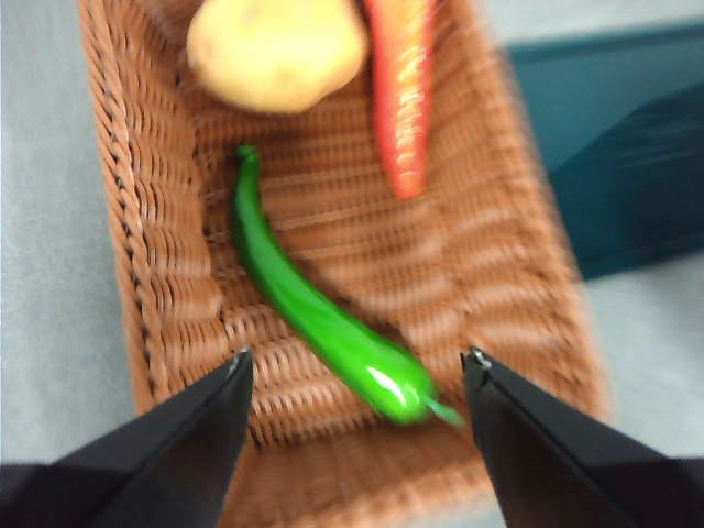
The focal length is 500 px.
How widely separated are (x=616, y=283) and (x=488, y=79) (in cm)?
14.8

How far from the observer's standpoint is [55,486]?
0.06m

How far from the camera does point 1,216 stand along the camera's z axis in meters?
0.26

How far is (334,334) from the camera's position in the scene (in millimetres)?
237

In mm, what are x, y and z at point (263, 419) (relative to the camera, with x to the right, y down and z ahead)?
(-48, 78, 251)

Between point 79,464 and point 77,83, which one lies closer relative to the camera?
point 79,464

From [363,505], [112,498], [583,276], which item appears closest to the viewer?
[112,498]

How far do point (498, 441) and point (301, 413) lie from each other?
162mm

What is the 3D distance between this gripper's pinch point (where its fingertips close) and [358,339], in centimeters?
10.4

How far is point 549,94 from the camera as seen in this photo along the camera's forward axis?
0.34 metres

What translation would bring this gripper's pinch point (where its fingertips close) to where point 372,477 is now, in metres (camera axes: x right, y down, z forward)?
(0.005, 0.063, 0.079)

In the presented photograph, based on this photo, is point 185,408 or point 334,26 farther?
point 334,26

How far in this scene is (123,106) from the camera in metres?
0.22

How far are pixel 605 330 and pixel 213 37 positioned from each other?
0.27 metres

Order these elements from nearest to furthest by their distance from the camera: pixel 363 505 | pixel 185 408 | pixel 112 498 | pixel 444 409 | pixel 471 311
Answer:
pixel 112 498 → pixel 185 408 → pixel 363 505 → pixel 444 409 → pixel 471 311

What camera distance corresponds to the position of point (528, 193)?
25.2cm

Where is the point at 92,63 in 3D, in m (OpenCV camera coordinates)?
(-0.118, -0.089, 0.221)

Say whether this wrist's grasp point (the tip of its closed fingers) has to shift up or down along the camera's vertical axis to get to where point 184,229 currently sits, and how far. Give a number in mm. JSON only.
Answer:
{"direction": "up", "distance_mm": 44}

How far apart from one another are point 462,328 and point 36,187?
0.798 feet

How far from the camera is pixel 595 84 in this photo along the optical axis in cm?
34.4

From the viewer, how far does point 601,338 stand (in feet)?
0.98

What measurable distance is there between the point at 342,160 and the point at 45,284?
0.563ft

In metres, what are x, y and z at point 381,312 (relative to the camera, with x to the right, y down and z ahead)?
(0.012, 0.027, 0.275)

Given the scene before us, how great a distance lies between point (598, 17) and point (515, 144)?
0.598 feet

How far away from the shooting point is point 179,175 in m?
0.25

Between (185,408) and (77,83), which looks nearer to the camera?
(185,408)

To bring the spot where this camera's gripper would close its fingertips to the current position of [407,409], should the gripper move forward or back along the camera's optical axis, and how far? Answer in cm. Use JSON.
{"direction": "forward", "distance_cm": 9.7}
